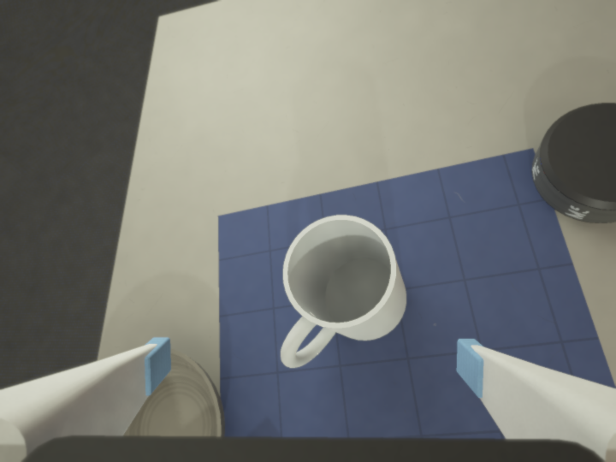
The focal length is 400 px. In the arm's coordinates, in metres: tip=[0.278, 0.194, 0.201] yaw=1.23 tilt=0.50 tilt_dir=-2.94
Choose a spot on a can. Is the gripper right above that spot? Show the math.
Can: at (580, 164)
Spot straight below the gripper: (374, 363)
Offset right in the image ~ 0.157 m
Offset up in the image ~ 0.132 m
Image right, in the arm's axes = (cos(yaw), sin(yaw)) = (cos(1.23), sin(1.23)) = (0.334, 0.942)
Image up, in the arm's axes = (-sin(yaw), cos(yaw)) = (-0.942, 0.334)
Move = offset right * image right + offset up * image up = 0.157 * (0.334, 0.942) + 0.132 * (-0.942, 0.334) = (-0.072, 0.192) m
Goal = tip + move = (0.278, 0.194) + (-0.072, 0.192) = (0.206, 0.386) m
Length of the move = sqrt((-0.072)**2 + 0.192**2) = 0.205 m
Lined up (within 0.02 m)? 0.205 >= 0.02, so no
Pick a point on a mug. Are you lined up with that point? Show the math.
Mug: at (340, 285)
Spot straight below the gripper: (374, 363)
Offset right in the image ~ -0.024 m
Offset up in the image ~ 0.062 m
Image right, in the arm's axes = (cos(yaw), sin(yaw)) = (cos(1.23), sin(1.23)) = (0.334, 0.942)
Image up, in the arm's axes = (-sin(yaw), cos(yaw)) = (-0.942, 0.334)
Move = offset right * image right + offset up * image up = -0.024 * (0.334, 0.942) + 0.062 * (-0.942, 0.334) = (-0.066, -0.002) m
Goal = tip + move = (0.278, 0.194) + (-0.066, -0.002) = (0.212, 0.192) m
Length of the move = sqrt((-0.066)**2 + (-0.002)**2) = 0.066 m
Lined up (within 0.02 m)? 0.066 >= 0.02, so no
